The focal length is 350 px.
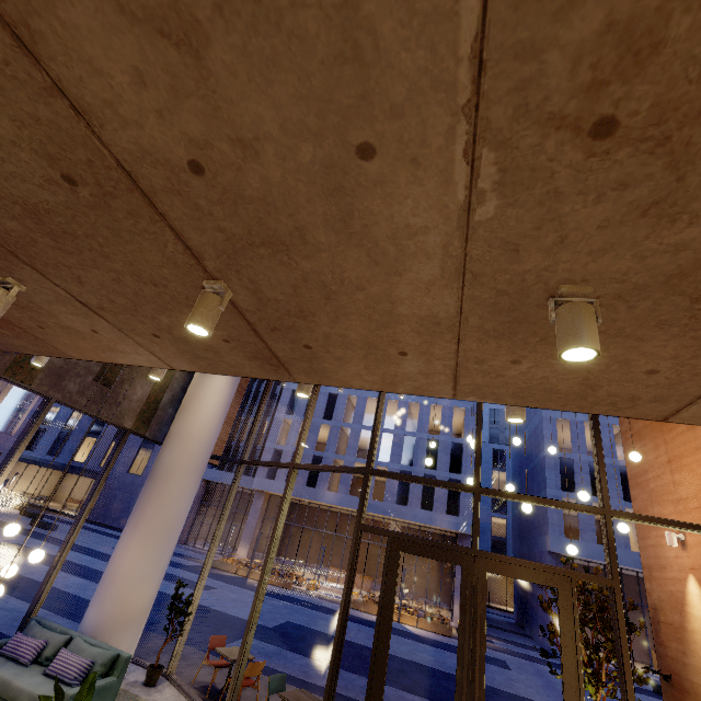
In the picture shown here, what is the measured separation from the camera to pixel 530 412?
34156 mm

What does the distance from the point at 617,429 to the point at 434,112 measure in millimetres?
35917

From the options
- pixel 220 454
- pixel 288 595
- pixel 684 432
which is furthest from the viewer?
pixel 288 595

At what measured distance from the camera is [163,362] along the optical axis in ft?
12.4

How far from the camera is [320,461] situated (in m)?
34.6

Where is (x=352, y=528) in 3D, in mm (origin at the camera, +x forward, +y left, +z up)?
(35562, -167, -18059)

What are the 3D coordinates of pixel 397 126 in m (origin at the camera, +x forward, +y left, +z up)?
(1.19, -0.16, 0.76)

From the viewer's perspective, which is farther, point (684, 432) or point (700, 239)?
point (684, 432)

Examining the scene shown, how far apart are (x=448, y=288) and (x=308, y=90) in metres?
1.09

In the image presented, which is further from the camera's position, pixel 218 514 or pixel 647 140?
pixel 218 514

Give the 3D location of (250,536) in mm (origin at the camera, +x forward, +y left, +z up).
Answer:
(30719, 8784, -16271)

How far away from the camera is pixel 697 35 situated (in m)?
0.86

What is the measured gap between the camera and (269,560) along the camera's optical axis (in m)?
7.38

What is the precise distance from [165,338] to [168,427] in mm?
7659

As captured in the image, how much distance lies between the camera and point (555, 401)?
2697 mm

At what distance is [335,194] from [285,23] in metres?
0.56

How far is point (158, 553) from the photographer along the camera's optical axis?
25.2 ft

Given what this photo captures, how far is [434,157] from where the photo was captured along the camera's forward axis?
125 cm

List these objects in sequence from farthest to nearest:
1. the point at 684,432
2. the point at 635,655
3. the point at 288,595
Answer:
1. the point at 635,655
2. the point at 288,595
3. the point at 684,432

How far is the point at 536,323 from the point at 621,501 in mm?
31916

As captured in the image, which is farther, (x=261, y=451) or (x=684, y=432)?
(x=261, y=451)

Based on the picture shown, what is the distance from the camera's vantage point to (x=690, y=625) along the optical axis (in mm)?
6543

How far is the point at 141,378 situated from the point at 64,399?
6.00ft
